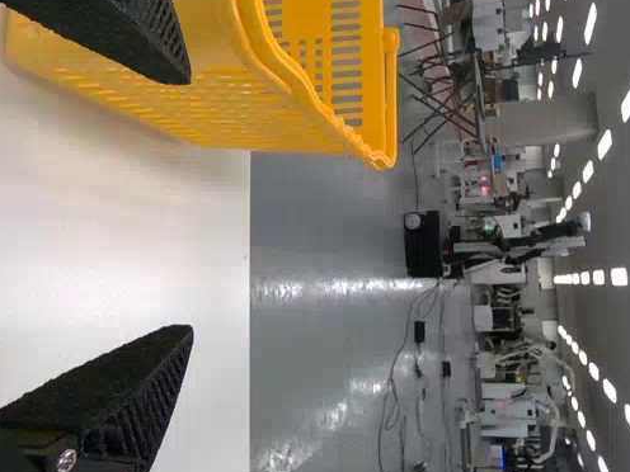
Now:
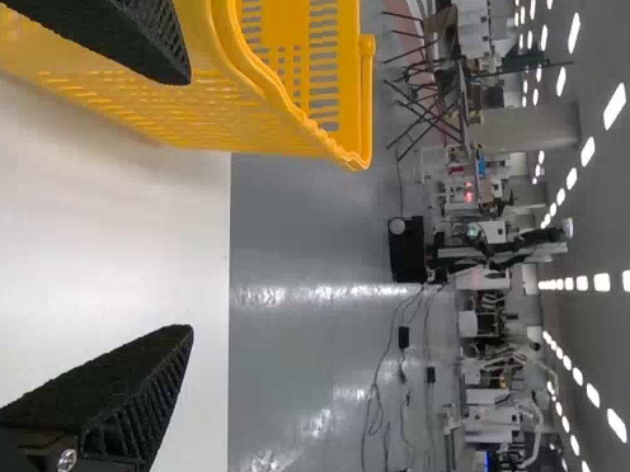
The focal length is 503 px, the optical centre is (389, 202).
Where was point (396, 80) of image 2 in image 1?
[411, 74]
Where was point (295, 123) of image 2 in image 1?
[321, 120]
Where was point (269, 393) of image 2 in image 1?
[287, 388]
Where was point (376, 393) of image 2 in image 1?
[392, 388]
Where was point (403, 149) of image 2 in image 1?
[418, 143]
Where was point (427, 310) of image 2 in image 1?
[443, 304]
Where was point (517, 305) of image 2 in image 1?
[533, 299]
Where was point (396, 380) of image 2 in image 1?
[412, 374]
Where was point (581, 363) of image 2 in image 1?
[597, 358]
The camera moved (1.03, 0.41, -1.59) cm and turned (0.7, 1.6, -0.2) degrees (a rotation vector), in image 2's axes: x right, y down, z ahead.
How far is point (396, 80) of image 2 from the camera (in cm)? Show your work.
Same point in image 1: (411, 74)
Lens distortion: small
Without the rotation = (411, 74) rotated by (-0.7, -1.6, 0.2) degrees = (397, 81)
Shift in x = 397 − 396 = 1 px, too small to triangulate
Depth ≈ 522.0 cm
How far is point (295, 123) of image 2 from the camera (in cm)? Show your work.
Same point in image 1: (321, 120)
Lens distortion: small
Without the rotation = (321, 120) rotated by (-0.7, -1.6, 0.2) degrees = (307, 126)
Shift in x = 307 − 295 = 12 px
Pixels from centre = 307 − 389 = -82 px
Depth = (focal length × move right − pixels from centre × move ahead) ÷ shift = (503 × 1.03 − (-82) × (-1.59)) ÷ 12 = (518.09 − 130.38) ÷ 12 = 387.71 ÷ 12 = 32.3 cm
